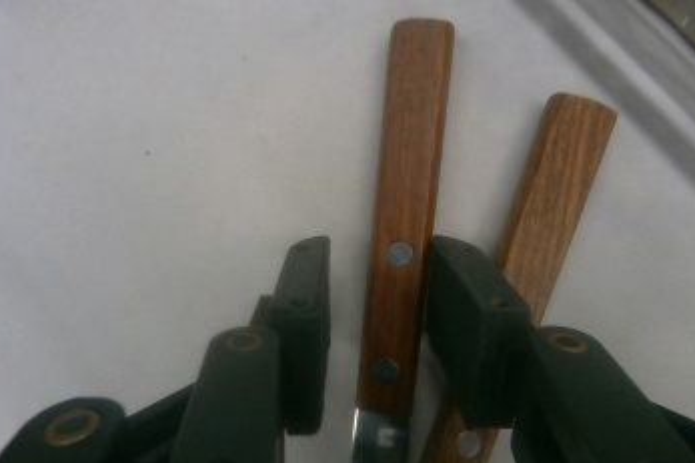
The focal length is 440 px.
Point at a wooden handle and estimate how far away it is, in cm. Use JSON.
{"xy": [421, 37], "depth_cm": 11.1}
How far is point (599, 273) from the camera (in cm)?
11.2
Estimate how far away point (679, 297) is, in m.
0.11
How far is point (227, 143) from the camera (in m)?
0.12
